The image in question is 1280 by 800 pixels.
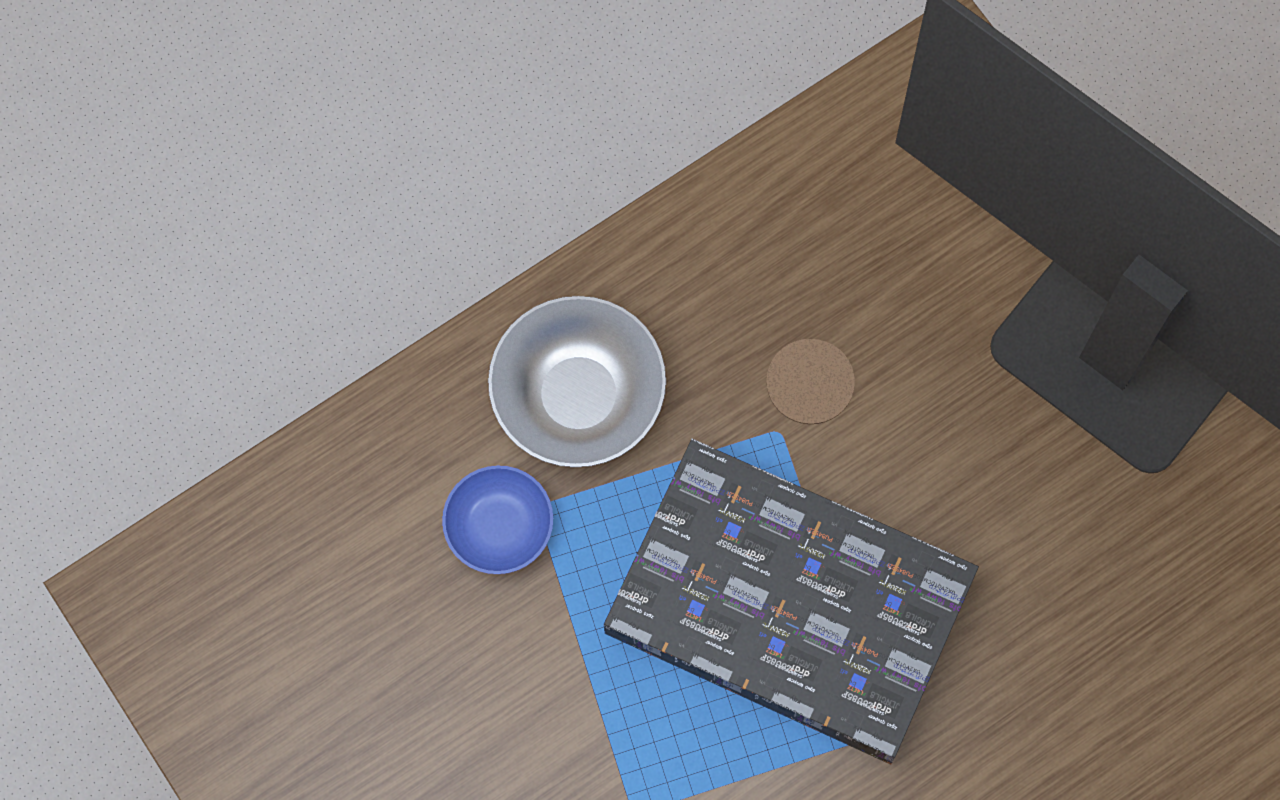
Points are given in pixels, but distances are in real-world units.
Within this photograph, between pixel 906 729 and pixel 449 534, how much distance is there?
1.599 feet

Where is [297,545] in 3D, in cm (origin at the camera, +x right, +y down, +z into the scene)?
(-34.2, 14.5, 259.6)

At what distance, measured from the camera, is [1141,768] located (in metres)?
2.52

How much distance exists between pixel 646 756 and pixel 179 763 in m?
0.46

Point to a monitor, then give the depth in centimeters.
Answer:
[1099, 246], 242.3 centimeters

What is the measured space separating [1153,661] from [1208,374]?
0.951 ft

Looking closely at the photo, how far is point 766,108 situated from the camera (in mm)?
3645

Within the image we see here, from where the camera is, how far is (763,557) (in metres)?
2.53

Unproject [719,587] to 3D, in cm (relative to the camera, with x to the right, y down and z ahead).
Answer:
(7.7, 18.2, 252.1)

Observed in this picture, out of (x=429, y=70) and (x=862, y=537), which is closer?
(x=862, y=537)

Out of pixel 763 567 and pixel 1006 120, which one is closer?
pixel 1006 120

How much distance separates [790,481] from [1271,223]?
126.5cm

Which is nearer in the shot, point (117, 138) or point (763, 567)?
point (763, 567)

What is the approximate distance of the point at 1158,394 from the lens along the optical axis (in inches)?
102.87

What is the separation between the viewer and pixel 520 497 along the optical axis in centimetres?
259.7

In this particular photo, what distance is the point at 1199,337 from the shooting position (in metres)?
2.44

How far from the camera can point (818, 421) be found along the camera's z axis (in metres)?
2.62

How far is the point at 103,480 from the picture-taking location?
11.541ft

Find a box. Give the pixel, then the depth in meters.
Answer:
(790, 600), 2.517 meters
